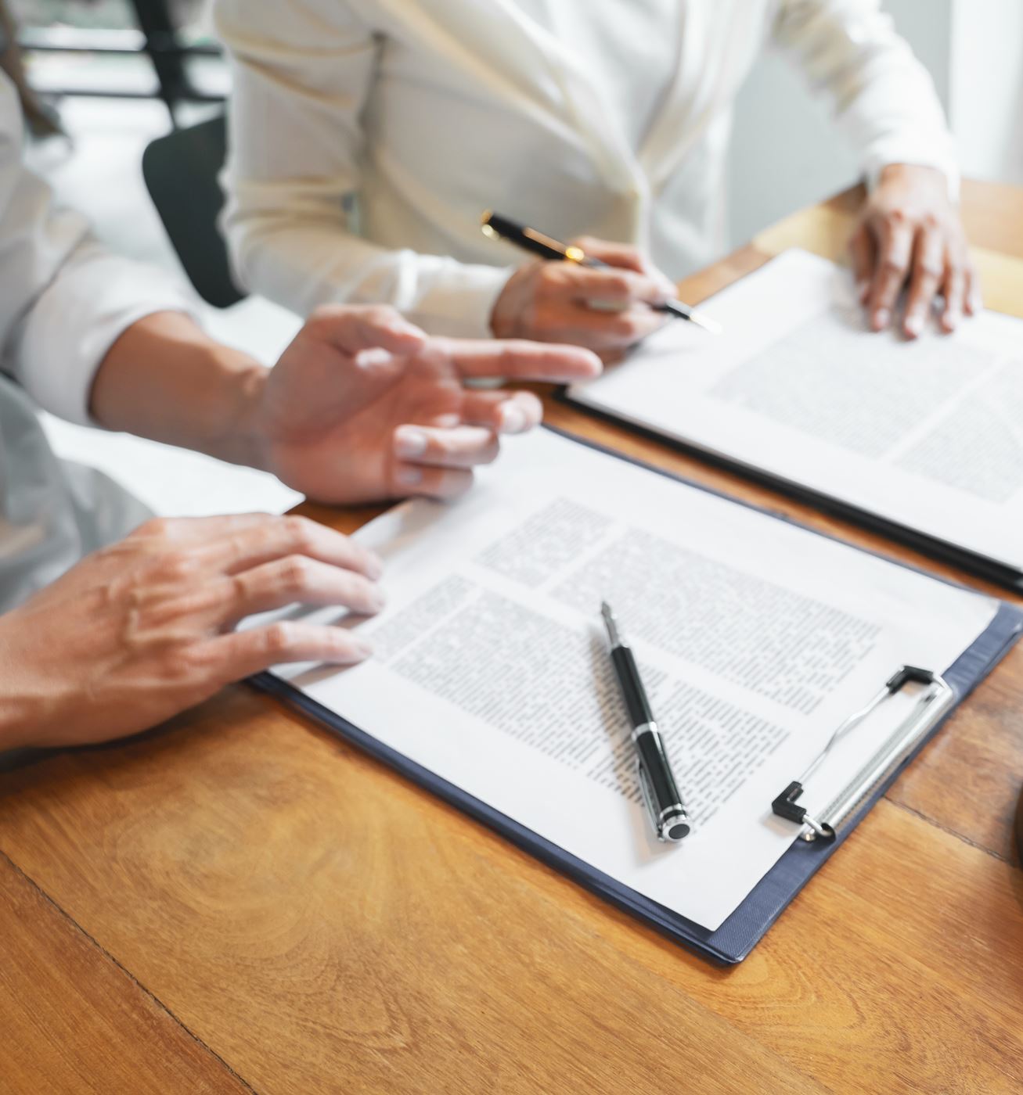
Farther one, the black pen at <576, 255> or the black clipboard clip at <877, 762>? the black pen
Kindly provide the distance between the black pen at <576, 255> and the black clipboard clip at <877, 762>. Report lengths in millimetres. 349mm
